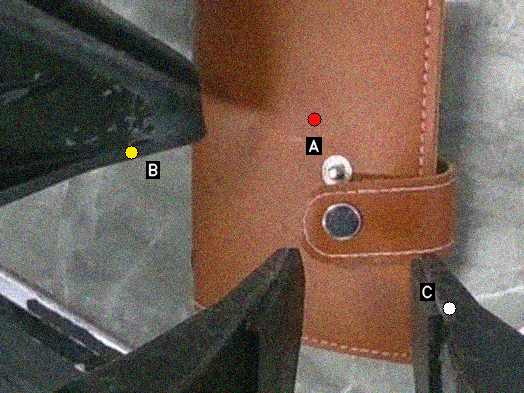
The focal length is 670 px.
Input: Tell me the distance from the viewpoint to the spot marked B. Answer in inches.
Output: 6.5
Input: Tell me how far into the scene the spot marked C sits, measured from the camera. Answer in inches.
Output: 4.0
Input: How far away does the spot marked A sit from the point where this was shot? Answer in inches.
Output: 6.9
